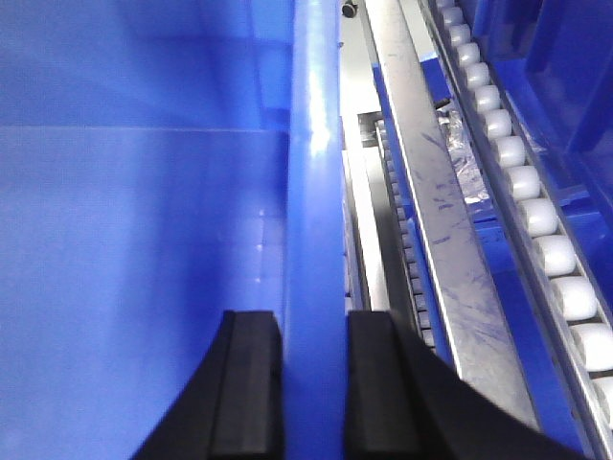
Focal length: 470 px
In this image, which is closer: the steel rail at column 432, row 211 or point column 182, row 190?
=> Going with point column 182, row 190.
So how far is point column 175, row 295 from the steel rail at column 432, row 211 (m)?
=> About 0.196 metres, straight-line.
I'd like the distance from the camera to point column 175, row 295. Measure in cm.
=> That's 27.8 centimetres.
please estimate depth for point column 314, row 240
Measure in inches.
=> Close to 4.9 inches.
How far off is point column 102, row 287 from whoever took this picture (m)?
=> Point column 102, row 287 sits about 0.279 metres away.
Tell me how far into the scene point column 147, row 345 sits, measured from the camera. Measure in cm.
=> The camera is 26.7 centimetres from point column 147, row 345.
